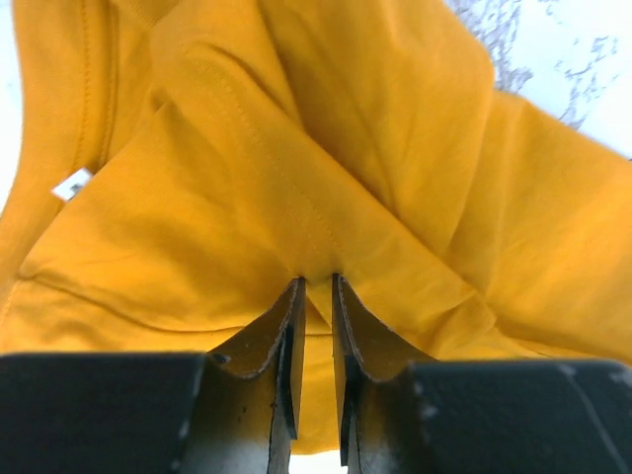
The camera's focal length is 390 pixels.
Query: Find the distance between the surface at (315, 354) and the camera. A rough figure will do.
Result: Approx. 18 cm.
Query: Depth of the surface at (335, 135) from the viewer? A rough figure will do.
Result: Approx. 14 cm.
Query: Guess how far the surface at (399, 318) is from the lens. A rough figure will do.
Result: Approx. 17 cm.
